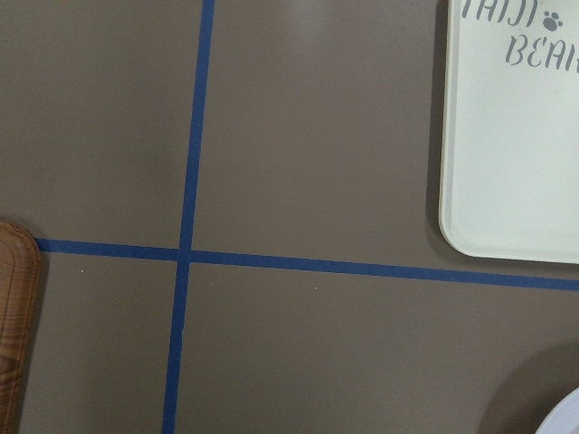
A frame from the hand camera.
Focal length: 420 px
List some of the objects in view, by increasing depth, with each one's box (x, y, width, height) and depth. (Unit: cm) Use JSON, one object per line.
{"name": "brown wooden tray", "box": [0, 222, 41, 212], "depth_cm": 32.1}
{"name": "white rectangular tray", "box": [440, 0, 139, 263], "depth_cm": 38.3}

